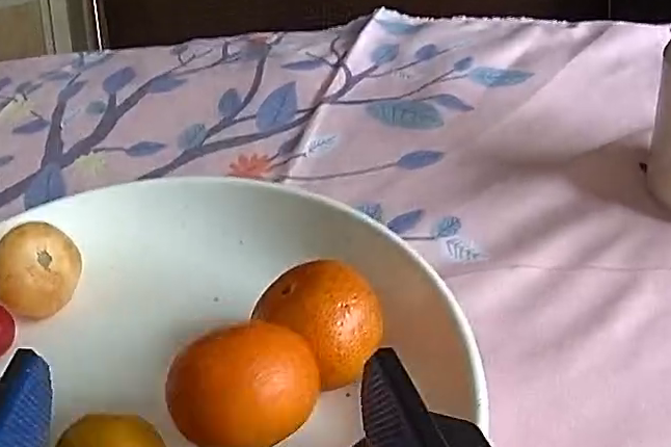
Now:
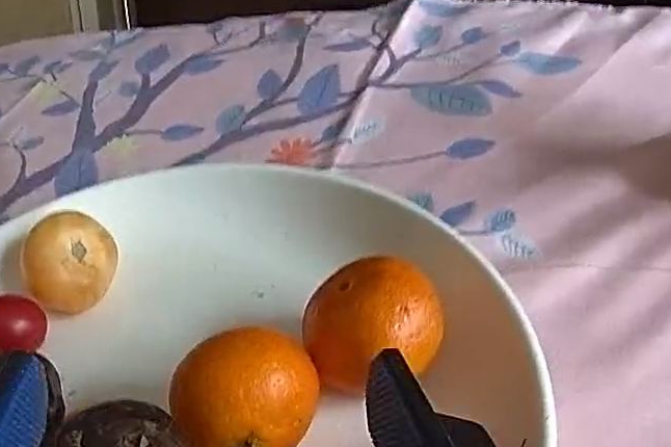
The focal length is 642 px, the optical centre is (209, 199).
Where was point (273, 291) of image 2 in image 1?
[228, 295]
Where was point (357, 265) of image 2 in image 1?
[299, 269]
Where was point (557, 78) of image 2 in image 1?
[508, 91]
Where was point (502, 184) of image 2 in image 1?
[451, 192]
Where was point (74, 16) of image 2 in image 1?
[47, 37]
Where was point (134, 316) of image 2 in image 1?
[98, 319]
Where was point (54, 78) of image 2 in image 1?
[25, 98]
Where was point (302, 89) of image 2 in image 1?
[261, 107]
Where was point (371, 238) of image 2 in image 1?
[319, 244]
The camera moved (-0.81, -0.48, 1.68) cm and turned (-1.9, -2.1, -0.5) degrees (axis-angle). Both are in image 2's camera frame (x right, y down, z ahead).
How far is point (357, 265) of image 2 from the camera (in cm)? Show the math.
Same point in image 1: (299, 269)
Lens distortion: small
Corrected for the turn = (299, 269) rotated by (1.9, 2.1, 0.5) degrees = (322, 249)
Shift in x = 322 − 357 = -35 px
Pixels from centre = 322 − 209 = 113 px
Depth = (focal length × move right − pixels from centre × move ahead) / shift = (642 × (-0.81) − 113 × 1.68) / (-35) = (-520.02 − 189.84) / (-35) = -709.86 / (-35) = 20.3 cm
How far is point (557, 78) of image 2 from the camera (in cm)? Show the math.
Same point in image 1: (508, 91)
Lens distortion: too large to triangulate
Depth ≈ 34.3 cm
